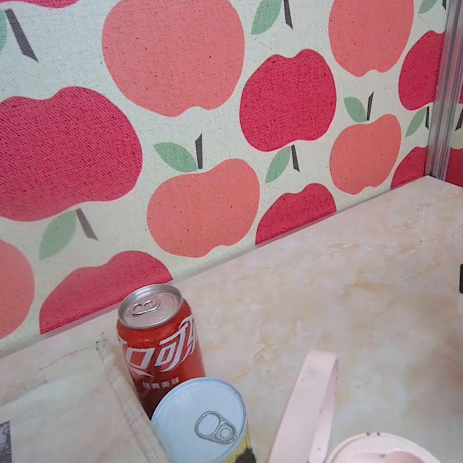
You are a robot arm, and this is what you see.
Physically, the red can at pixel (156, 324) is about nine centimetres in length.
